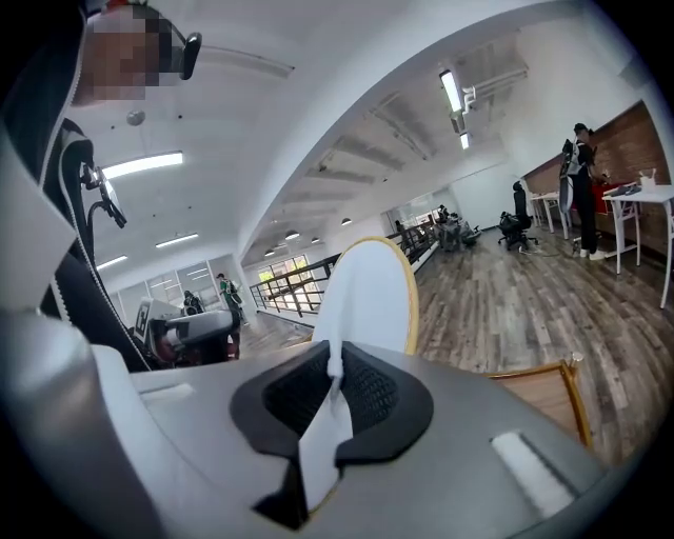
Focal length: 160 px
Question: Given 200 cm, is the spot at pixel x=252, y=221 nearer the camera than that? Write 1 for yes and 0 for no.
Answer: 0

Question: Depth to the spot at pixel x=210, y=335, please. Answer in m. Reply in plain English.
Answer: The camera sees the spot at pixel x=210, y=335 at a depth of 0.148 m.

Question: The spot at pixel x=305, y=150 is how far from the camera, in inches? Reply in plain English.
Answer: Relative to the camera, the spot at pixel x=305, y=150 sits at a depth of 59.4 in.

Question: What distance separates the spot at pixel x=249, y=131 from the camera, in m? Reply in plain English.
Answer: In this image, the depth of the spot at pixel x=249, y=131 is roughly 2.091 m.

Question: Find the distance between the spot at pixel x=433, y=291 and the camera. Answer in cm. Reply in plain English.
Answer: In this image, the depth of the spot at pixel x=433, y=291 is roughly 218.2 cm.

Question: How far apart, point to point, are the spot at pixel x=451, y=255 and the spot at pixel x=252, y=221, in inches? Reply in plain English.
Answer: The spot at pixel x=451, y=255 and the spot at pixel x=252, y=221 sit about 193.4 in from each other.

